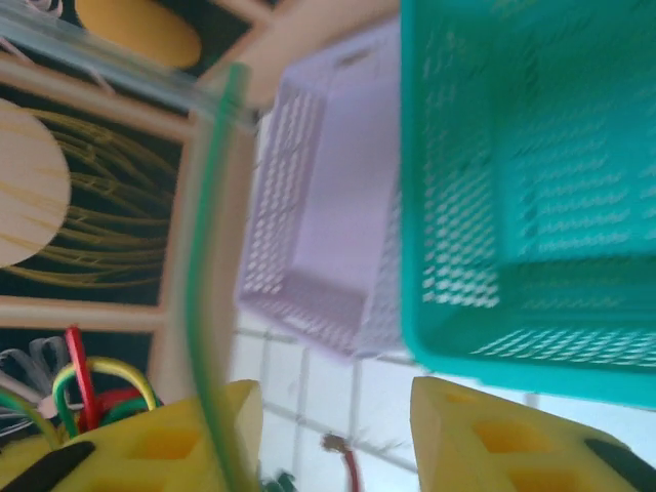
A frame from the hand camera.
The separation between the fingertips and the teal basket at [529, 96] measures 36 centimetres.
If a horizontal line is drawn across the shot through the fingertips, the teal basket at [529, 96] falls above it.
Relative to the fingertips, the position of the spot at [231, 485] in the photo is lower.
